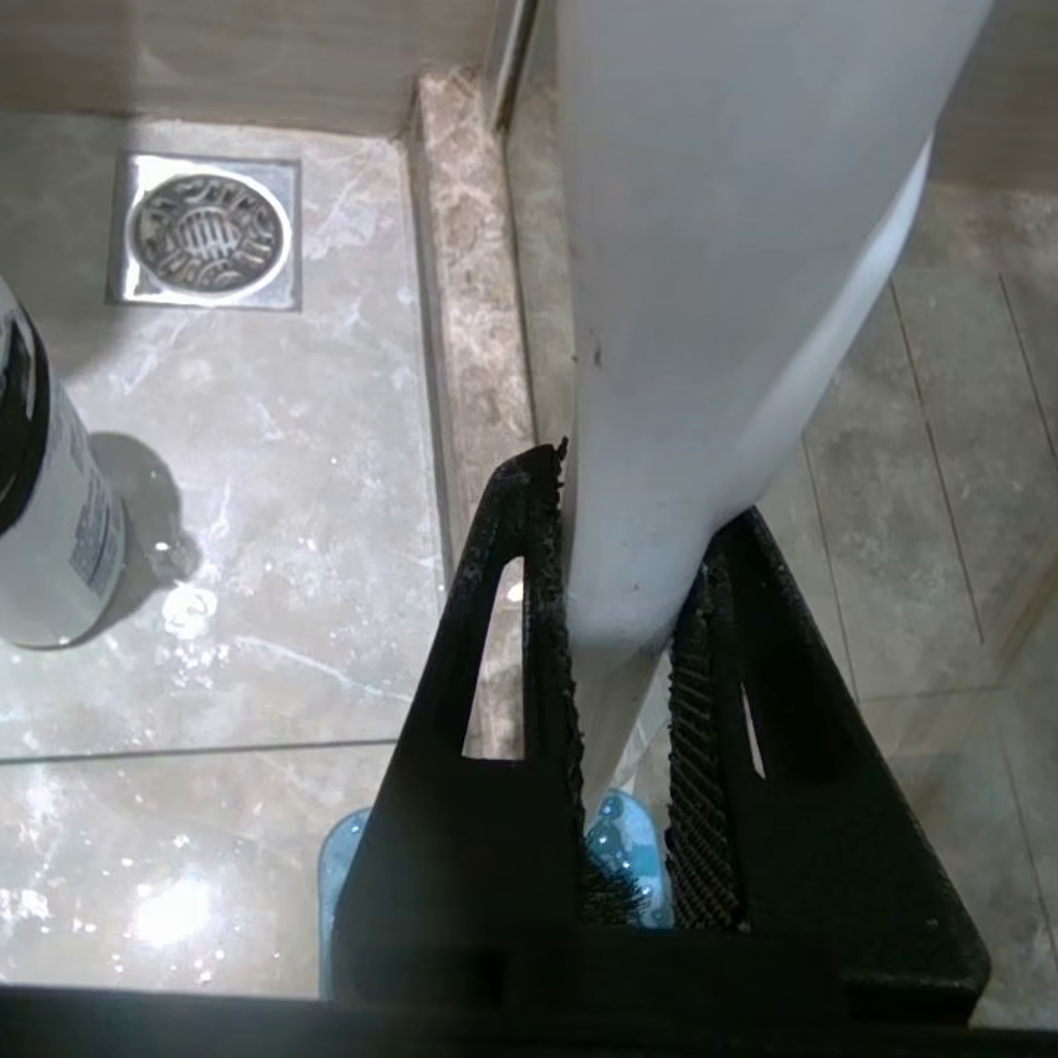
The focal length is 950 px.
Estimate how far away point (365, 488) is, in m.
0.50
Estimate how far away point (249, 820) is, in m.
0.43
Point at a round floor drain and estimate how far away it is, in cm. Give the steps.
Pixel: (203, 229)
Opposite edges: (131, 233), (284, 233)
Size in pixels = 284 - 131 = 153 px
True size ≈ 8.2 cm
Depth = focal length × true size / size in pixels = 950 × 8.2 / 153 = 50.9 cm
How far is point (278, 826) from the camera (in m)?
0.43
